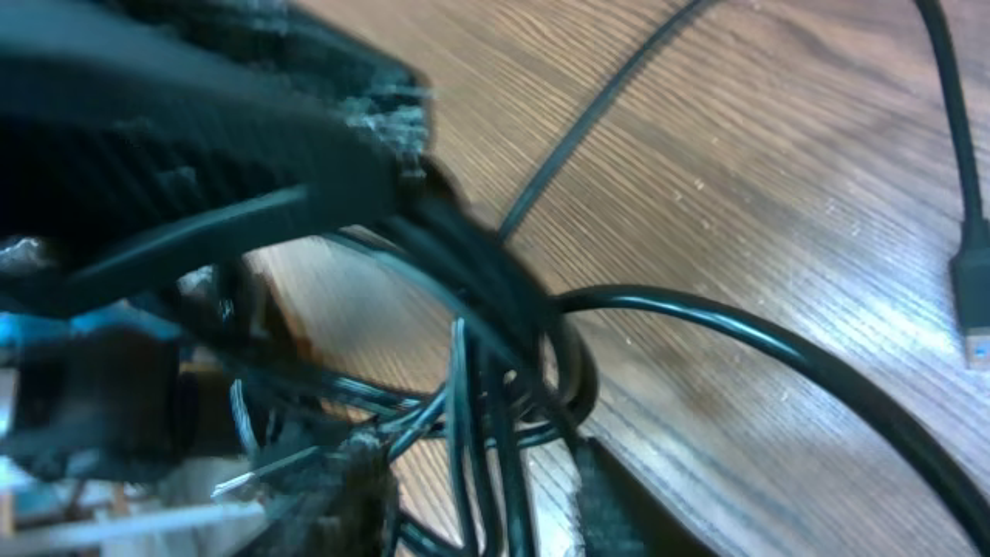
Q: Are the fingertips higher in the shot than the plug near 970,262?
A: No.
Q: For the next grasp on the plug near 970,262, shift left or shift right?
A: Right.
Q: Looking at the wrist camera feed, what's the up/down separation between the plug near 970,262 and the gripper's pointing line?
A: Up: 5 millimetres.
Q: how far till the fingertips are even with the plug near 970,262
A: 84 millimetres.
